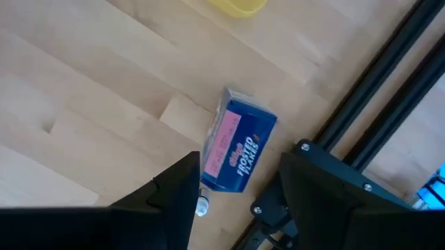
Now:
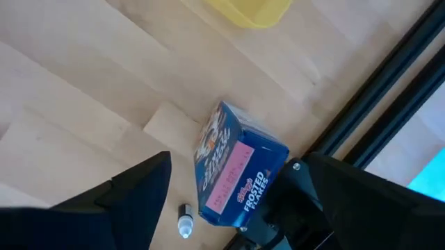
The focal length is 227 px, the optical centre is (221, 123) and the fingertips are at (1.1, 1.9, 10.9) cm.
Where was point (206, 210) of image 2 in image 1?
[204, 175]
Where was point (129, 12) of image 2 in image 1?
[141, 17]
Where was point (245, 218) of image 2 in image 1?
[242, 183]
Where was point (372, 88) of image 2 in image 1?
[377, 66]
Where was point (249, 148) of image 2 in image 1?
[237, 116]
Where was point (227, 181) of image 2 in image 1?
[220, 147]
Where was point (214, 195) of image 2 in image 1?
[210, 161]
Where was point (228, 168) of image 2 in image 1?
[220, 135]
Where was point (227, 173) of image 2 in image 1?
[219, 139]
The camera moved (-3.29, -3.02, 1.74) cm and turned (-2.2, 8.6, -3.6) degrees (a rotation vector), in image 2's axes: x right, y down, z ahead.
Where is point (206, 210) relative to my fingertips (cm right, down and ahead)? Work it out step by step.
Match in image 1: (204, 175)
Lens distortion: small
Without the rotation = (204, 175) rotated by (2.2, -8.6, 3.6) degrees = (166, 165)
Shift in y = 165 - 210 = -45 px
Pixels from centre = 165 - 123 = 42 px
Depth = (focal length * move down - pixels from centre * move ahead) / shift = (227 * (-3.02) - 42 * 1.74) / (-45) = (-685.54 - 73.08) / (-45) = -758.62 / (-45) = 16.9 cm
Right of the camera = (x - centre x) * depth / focal length = (206 - 221) * 16.9 / 227 = -1.1 cm
Down from the camera = (y - centre y) * depth / focal length = (210 - 123) * 16.9 / 227 = 6.5 cm
Offset = (right, down, depth) - fingertips = (-1.1, 6.5, 16.9) - (1.1, 1.9, 10.9) = (-2.2, 4.6, 6.0) cm
Between the fingers? no
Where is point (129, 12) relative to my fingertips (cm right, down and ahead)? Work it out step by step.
Match in image 1: (141, 17)
Lens distortion: small
Without the rotation = (141, 17) rotated by (2.2, -8.6, 3.6) degrees = (106, -8)
Shift in x = 106 - 129 = -23 px
Pixels from centre = 106 - 221 = -115 px
Depth = (focal length * move right - pixels from centre * move ahead) / shift = (227 * (-3.29) - (-115) * 1.74) / (-23) = (-746.83 - (-200.1)) / (-23) = -546.73 / (-23) = 23.8 cm
Right of the camera: about -9.8 cm
Down from the camera: about -11.8 cm
Offset = (right, down, depth) - fingertips = (-9.8, -11.8, 23.8) - (1.1, 1.9, 10.9) = (-10.9, -13.7, 12.9) cm
Between the fingers? no
